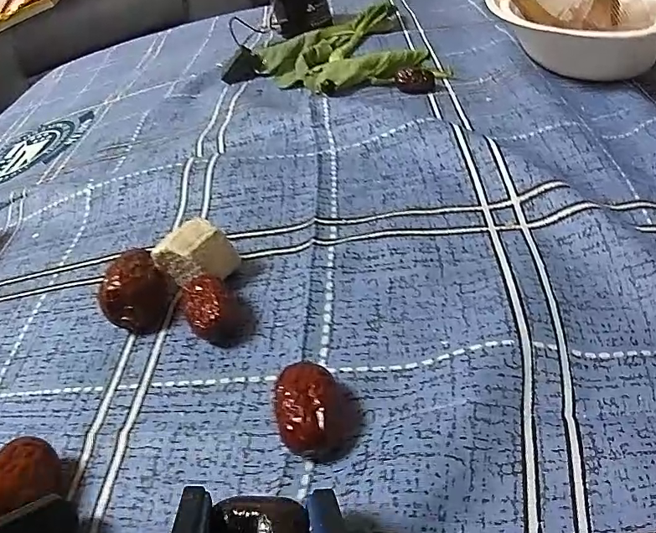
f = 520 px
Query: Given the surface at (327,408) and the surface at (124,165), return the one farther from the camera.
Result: the surface at (124,165)
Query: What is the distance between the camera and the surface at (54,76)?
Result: 64 cm
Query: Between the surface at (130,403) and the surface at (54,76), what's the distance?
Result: 66 cm
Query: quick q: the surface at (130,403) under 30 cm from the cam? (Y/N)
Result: Y
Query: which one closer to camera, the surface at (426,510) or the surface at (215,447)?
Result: the surface at (426,510)
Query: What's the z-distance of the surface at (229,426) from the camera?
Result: 16 cm
